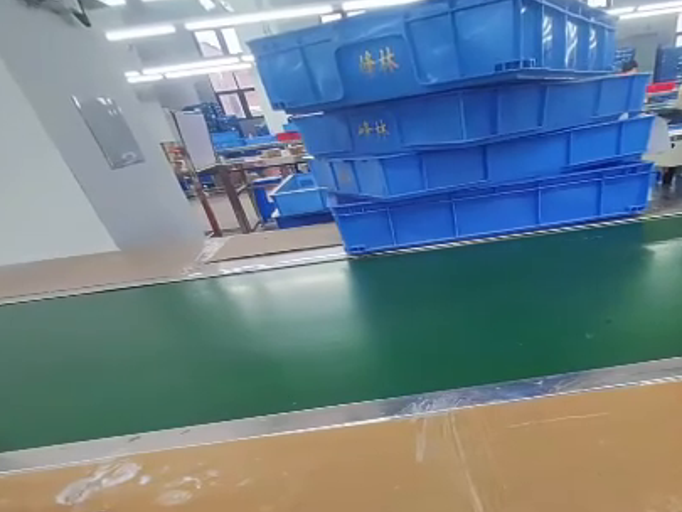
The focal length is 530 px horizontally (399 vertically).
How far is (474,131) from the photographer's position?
0.863 meters

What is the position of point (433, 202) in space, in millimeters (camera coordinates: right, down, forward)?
(168, -116, 996)

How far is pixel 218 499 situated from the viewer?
352mm

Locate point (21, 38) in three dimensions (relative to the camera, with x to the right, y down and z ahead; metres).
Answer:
(-0.676, -0.582, 1.495)

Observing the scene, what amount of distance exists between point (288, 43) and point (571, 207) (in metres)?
0.574

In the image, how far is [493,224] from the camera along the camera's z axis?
102.9 centimetres

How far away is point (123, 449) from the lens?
1.519 feet

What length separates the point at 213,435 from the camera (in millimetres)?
448

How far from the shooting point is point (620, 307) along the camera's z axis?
1.215 metres

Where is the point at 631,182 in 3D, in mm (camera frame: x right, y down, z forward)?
(547, -179, 1015)

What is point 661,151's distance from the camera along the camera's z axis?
3.913 feet

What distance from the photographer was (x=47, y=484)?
16.73 inches

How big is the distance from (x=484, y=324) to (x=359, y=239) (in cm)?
43.4

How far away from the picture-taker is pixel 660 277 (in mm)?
1182

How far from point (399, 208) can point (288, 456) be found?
2.300 ft
